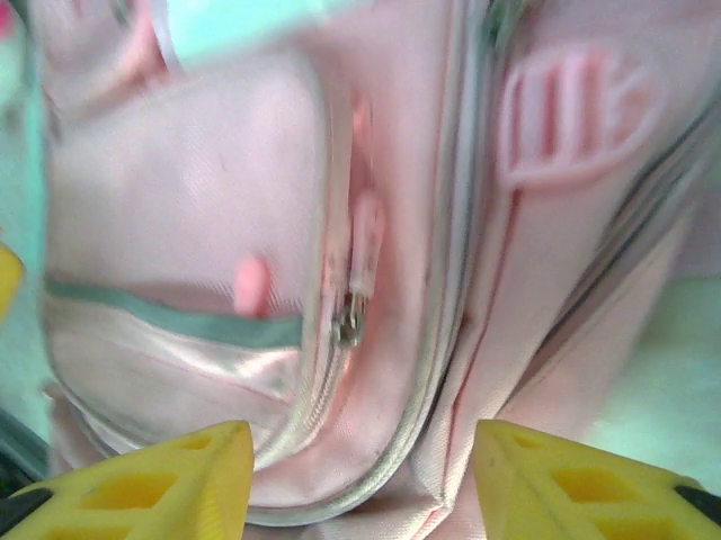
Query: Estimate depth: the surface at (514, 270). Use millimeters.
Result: roughly 128 millimeters
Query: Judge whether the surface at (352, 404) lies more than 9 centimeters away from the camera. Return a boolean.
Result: true
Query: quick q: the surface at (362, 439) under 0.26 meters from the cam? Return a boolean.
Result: true
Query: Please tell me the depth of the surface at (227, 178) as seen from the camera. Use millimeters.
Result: roughly 162 millimeters
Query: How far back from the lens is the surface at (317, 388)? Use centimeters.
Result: roughly 13.9 centimeters
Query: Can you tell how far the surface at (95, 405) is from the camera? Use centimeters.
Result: roughly 21.0 centimeters
